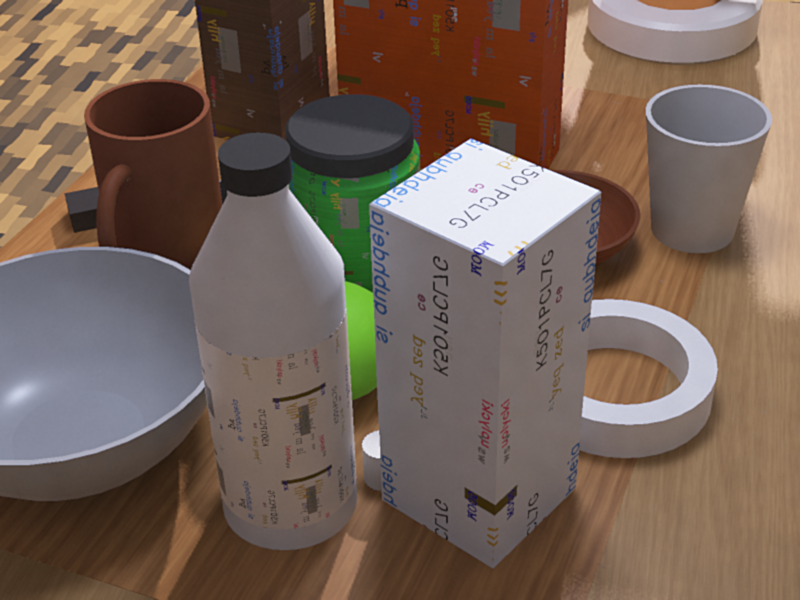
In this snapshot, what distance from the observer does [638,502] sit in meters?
0.66

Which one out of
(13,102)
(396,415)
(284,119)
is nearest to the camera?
(396,415)

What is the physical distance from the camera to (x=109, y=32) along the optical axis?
2.60 metres

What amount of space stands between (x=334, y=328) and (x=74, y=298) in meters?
0.23

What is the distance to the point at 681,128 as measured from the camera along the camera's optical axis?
32.86 inches

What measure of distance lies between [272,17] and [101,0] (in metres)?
1.98

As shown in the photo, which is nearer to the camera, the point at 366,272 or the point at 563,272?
the point at 563,272

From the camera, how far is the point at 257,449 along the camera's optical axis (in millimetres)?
594

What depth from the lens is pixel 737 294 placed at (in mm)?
791

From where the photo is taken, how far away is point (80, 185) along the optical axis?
0.91 m

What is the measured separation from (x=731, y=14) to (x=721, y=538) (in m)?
0.53

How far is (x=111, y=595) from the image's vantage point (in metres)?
0.61

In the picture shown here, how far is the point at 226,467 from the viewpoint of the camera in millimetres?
616

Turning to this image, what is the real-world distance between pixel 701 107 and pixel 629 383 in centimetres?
20.8

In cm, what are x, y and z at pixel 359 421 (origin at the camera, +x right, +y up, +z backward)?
(-2.2, -6.6, -70.7)

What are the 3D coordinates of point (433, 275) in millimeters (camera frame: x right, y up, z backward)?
(14, 10, -544)

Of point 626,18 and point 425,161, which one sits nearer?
point 425,161

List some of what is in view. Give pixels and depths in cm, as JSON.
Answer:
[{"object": "bottle", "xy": [274, 355], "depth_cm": 55.9}, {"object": "bowl", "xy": [93, 369], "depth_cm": 73.4}]
